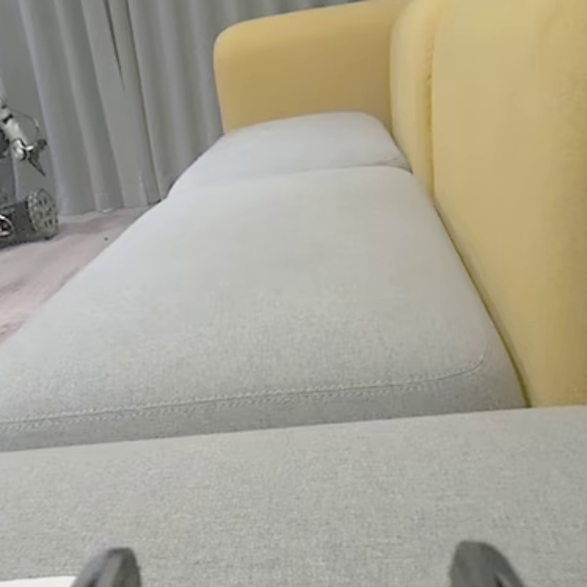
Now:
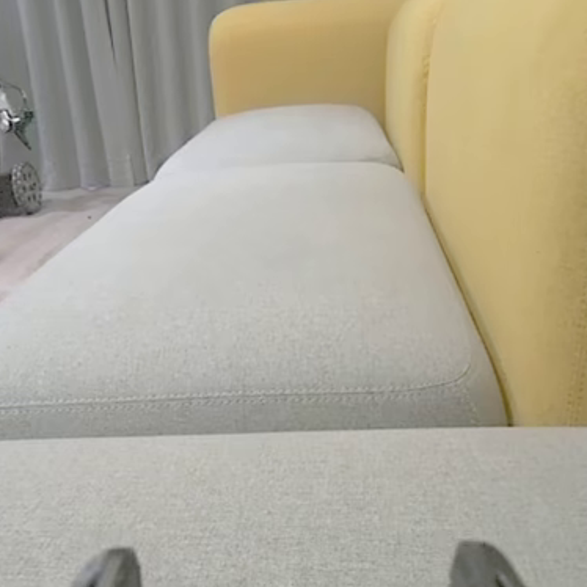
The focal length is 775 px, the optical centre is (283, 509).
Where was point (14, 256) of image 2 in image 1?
[36, 280]
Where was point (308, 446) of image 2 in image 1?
[331, 436]
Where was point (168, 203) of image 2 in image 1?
[183, 217]
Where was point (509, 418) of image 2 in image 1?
[526, 399]
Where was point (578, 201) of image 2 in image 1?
[582, 186]
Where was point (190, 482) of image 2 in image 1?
[220, 474]
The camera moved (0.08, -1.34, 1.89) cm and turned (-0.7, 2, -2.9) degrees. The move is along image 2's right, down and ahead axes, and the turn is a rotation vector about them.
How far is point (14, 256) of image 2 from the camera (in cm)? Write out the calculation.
Match in image 1: (36, 280)
Lens distortion: small
Corrected for the turn = (36, 280) rotated by (0.7, -2, 2.9) degrees = (17, 254)
Shift in x = 17 - 14 = 3 px, too small to triangulate
Depth ≈ 258.5 cm
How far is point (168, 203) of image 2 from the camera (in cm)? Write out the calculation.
Match in image 1: (183, 217)
Lens distortion: small
Corrected for the turn = (183, 217) rotated by (0.7, -2, 2.9) degrees = (170, 199)
Shift in y = 199 - 203 = -4 px, too small to triangulate
Depth ≈ 123.6 cm
